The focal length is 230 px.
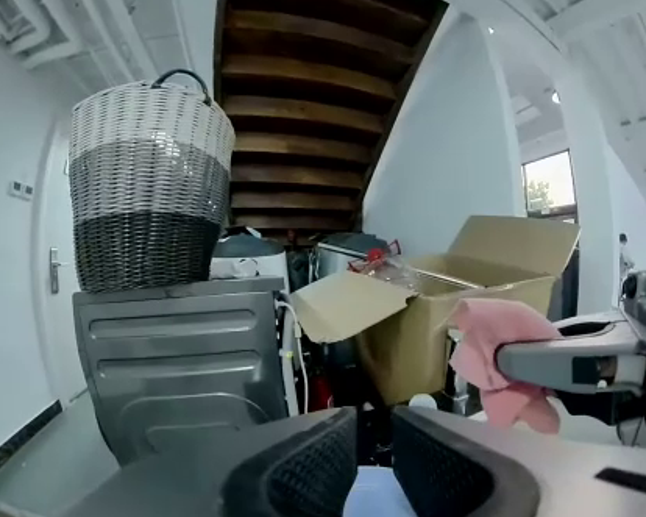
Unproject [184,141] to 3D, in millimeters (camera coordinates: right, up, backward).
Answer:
(-289, 244, -460)

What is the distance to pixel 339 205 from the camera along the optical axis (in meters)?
2.371

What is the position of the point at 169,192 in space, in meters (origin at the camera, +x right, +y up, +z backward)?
(-0.305, 0.134, -0.447)

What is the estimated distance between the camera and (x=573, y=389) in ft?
0.261

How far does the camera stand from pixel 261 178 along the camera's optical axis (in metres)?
2.006

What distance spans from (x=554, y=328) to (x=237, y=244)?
1.360 m

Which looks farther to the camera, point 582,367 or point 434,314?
point 434,314

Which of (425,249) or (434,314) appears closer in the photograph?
(434,314)

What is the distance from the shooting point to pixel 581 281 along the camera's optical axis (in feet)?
3.293

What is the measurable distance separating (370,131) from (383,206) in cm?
64.6

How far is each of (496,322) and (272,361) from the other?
49.9 cm

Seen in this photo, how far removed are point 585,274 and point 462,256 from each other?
1.073 m

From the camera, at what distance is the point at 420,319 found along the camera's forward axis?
0.489m

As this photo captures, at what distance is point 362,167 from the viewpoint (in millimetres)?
2122

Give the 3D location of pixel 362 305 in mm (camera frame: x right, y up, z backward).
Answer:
(88, -106, -519)

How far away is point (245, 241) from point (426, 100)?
150.1cm

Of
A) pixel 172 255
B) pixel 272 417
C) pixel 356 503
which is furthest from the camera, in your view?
pixel 272 417

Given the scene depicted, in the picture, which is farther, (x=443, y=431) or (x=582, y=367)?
(x=582, y=367)

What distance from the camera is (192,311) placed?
501 mm

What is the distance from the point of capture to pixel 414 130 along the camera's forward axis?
1.570 metres

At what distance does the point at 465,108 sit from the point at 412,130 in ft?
1.703

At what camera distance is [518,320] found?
13.4 cm

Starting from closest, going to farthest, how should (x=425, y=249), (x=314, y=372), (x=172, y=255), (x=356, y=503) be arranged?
(x=356, y=503) → (x=172, y=255) → (x=314, y=372) → (x=425, y=249)
